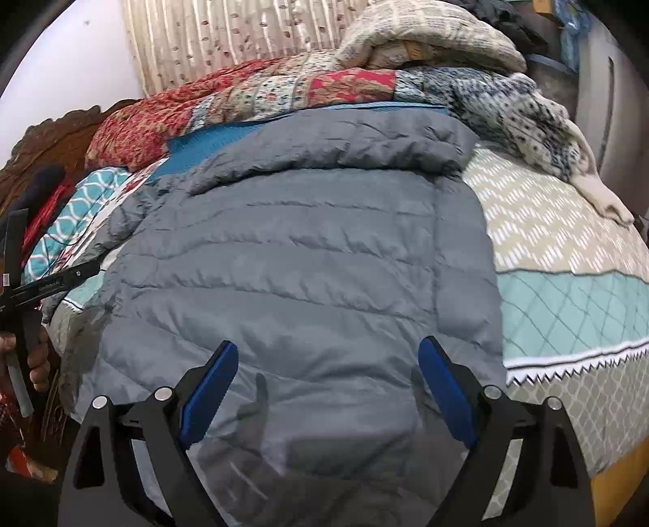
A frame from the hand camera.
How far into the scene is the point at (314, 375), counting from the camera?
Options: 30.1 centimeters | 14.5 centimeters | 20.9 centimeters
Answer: 14.5 centimeters
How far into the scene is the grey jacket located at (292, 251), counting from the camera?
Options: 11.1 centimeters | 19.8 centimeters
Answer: 19.8 centimeters
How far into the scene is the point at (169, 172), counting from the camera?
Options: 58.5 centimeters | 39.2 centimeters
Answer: 58.5 centimeters
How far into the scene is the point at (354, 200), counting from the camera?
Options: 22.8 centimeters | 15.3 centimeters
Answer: 22.8 centimeters
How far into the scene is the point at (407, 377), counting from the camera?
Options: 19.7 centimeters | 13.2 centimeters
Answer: 13.2 centimeters
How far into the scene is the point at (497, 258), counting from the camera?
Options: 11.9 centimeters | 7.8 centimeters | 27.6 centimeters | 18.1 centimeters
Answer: 18.1 centimeters
